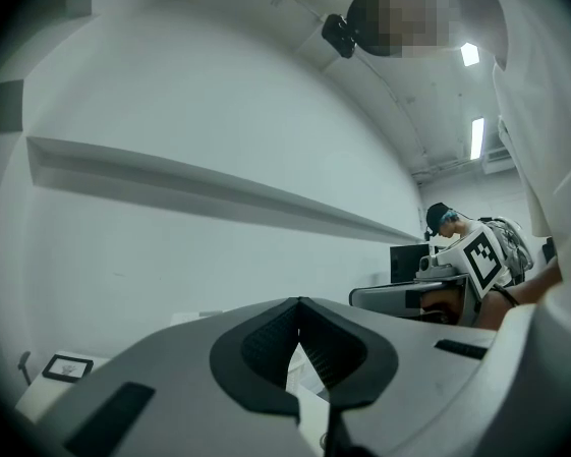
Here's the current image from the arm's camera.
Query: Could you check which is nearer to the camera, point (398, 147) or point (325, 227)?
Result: Point (325, 227).
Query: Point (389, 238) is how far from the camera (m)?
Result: About 1.775 metres.
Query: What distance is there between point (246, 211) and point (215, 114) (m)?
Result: About 0.492 metres.
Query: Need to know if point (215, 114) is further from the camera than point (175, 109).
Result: Yes.
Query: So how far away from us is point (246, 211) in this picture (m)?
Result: About 0.778 metres.
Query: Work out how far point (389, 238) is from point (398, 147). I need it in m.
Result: About 2.014 metres.
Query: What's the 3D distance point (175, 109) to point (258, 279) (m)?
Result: About 0.875 metres.
